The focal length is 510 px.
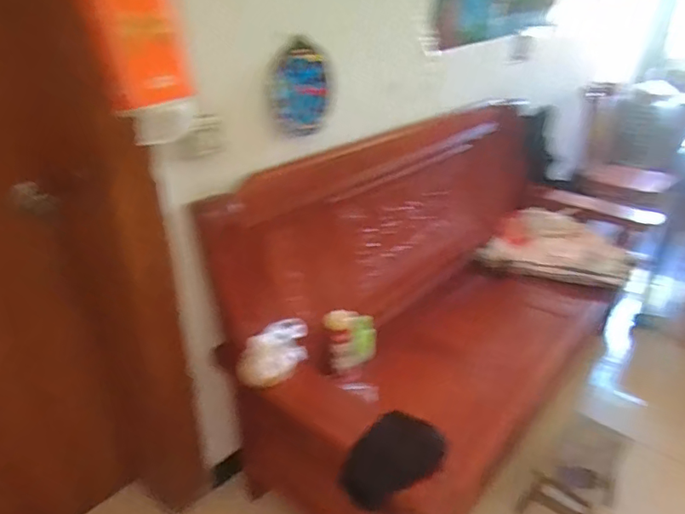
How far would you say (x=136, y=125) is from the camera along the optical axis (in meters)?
0.962

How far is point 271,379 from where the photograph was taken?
4.064ft

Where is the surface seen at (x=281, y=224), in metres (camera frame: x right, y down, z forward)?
(-0.168, -0.090, 1.389)

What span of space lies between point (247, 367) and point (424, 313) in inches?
32.96

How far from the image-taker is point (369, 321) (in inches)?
62.43

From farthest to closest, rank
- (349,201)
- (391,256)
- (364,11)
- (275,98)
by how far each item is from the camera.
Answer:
(391,256) → (349,201) → (364,11) → (275,98)

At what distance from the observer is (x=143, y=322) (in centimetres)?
151.6

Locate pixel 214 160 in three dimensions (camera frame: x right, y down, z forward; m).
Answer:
(-0.299, -0.226, 1.185)

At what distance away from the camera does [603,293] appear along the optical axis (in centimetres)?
192.4

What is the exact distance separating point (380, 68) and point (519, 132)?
37.28 inches

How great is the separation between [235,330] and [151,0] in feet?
2.563

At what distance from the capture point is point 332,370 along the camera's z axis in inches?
57.51

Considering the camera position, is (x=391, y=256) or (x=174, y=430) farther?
(x=391, y=256)

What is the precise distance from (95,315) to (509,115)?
70.84 inches

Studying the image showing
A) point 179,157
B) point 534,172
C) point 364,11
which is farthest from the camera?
point 534,172

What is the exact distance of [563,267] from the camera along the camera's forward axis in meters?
2.023

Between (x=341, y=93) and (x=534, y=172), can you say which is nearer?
(x=341, y=93)

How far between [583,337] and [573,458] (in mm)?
462

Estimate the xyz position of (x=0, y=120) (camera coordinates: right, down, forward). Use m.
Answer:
(-0.832, -0.332, 1.226)

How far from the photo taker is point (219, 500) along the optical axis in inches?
60.86

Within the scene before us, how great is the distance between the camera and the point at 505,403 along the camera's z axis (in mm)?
1532

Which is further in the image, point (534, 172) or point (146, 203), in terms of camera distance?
point (534, 172)

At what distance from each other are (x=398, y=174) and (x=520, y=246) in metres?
0.681
